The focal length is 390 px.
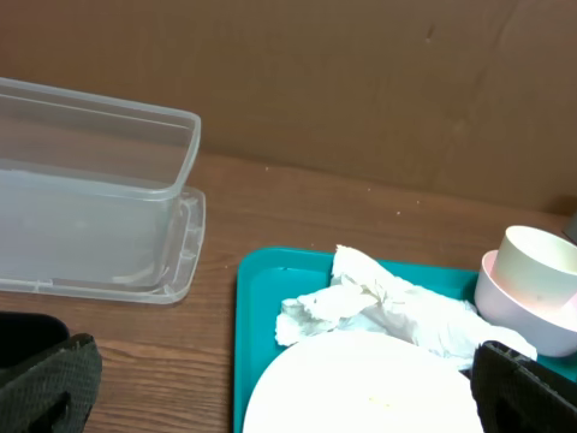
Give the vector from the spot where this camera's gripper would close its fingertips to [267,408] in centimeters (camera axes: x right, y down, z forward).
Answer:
(-1.2, 8.5, 14.5)

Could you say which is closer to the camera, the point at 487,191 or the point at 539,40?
the point at 539,40

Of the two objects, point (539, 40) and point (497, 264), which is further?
point (539, 40)

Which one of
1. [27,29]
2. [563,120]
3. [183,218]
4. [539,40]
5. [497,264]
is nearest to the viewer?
[497,264]

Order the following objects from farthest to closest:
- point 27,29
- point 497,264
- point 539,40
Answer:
point 539,40, point 27,29, point 497,264

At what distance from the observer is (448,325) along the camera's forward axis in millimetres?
319

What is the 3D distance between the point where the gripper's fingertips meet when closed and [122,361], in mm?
218

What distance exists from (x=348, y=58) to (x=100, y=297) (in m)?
0.432

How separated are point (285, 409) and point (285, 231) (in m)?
0.234

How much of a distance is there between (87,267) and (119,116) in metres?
0.169

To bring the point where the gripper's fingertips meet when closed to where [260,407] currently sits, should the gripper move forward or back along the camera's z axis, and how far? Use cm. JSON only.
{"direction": "forward", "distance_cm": 14.2}

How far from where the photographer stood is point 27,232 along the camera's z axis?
0.939 feet

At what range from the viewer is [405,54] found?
0.542m

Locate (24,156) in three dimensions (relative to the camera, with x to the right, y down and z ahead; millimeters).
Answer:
(-295, -66, 433)

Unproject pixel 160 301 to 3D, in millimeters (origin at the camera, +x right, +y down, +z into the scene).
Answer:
(-104, 69, 318)

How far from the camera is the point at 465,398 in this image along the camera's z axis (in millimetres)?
285

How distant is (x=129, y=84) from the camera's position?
1.770 ft

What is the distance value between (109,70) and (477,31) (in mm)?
506

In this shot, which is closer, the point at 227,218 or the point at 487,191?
the point at 227,218

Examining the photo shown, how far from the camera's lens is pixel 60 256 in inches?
12.11

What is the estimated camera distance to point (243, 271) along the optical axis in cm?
35.7

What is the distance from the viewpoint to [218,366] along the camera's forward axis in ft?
0.926

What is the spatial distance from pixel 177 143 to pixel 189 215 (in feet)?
0.260

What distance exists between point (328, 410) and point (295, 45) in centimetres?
44.8

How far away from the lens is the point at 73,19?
0.493 meters

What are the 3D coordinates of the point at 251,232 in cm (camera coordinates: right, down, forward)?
(-4.1, 1.8, 44.1)

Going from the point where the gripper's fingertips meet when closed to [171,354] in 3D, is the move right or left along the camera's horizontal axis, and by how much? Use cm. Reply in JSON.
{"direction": "left", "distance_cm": 8.4}
